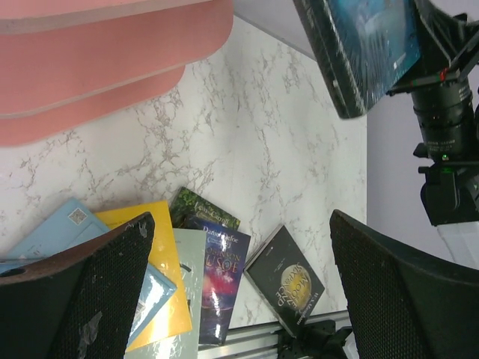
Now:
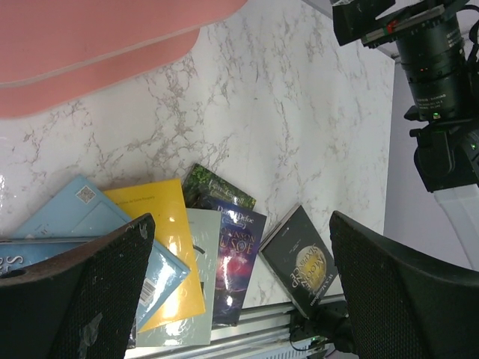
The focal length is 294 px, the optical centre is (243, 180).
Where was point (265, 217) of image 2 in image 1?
[249, 237]
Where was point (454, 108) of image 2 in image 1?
moved
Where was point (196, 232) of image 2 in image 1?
[182, 251]
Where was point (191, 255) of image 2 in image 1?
[177, 273]
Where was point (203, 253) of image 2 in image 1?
[189, 271]
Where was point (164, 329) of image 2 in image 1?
[151, 348]
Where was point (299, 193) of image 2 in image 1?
[281, 214]
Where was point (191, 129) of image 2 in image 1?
[177, 154]
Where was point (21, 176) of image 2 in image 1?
[16, 200]
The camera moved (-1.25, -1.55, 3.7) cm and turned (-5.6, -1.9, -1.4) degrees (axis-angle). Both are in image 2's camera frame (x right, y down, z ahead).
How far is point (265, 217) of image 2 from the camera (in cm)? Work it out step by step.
In image 1: (249, 237)
Lens distortion: small
Corrected for the turn = (249, 237) rotated by (5.6, 1.9, 1.4) degrees = (258, 208)
Parallax in y = 208 − 217 = -9 px, too small to triangulate
Estimated depth ≈ 58.6 cm
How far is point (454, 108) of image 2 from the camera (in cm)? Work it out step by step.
In image 1: it moved, so can't triangulate
Estimated depth ≈ 31.3 cm
